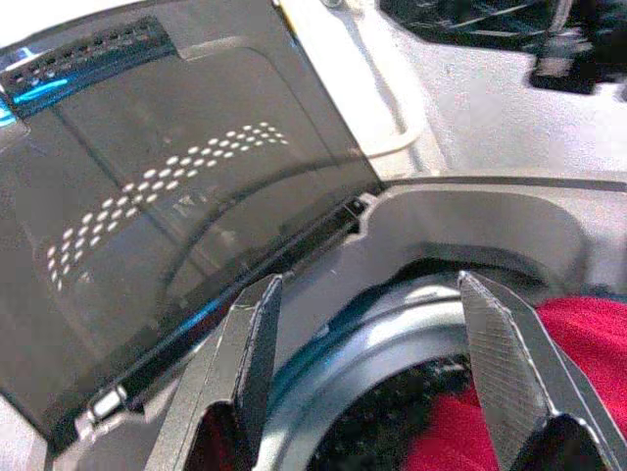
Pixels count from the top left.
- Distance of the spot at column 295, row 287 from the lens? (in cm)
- about 44.3 cm
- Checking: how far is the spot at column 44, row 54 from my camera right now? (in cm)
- about 35.7 cm
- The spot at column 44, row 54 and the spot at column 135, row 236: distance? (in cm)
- about 18.2 cm
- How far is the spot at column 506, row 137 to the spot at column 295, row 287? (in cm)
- about 50.3 cm
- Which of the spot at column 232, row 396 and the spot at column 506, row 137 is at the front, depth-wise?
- the spot at column 232, row 396
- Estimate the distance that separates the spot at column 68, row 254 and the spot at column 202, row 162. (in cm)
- about 15.3 cm
